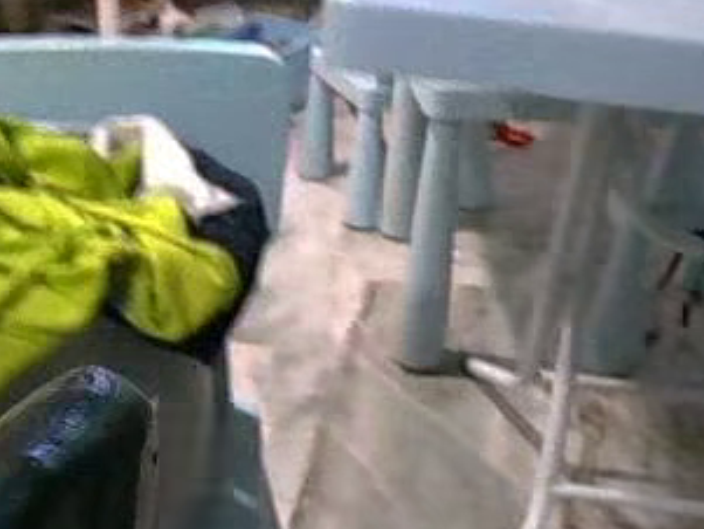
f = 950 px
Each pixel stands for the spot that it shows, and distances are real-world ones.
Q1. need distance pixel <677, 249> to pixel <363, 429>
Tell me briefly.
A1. The straight-line distance between pixel <677, 249> and pixel <363, 429> is 54.6 centimetres.

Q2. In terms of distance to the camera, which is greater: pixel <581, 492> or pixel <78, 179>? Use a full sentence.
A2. In this photo, of pixel <581, 492> and pixel <78, 179>, the more distant one is pixel <581, 492>.

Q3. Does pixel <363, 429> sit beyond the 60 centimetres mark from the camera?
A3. Yes.

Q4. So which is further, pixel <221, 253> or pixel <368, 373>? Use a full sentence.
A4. From the camera's viewpoint, the farther of pixel <221, 253> and pixel <368, 373> is pixel <368, 373>.

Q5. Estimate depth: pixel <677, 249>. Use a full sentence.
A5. Seen from the camera, pixel <677, 249> lies at a depth of 105.0 centimetres.

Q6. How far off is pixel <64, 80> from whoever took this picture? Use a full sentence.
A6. In this image, the depth of pixel <64, 80> is roughly 83.2 centimetres.

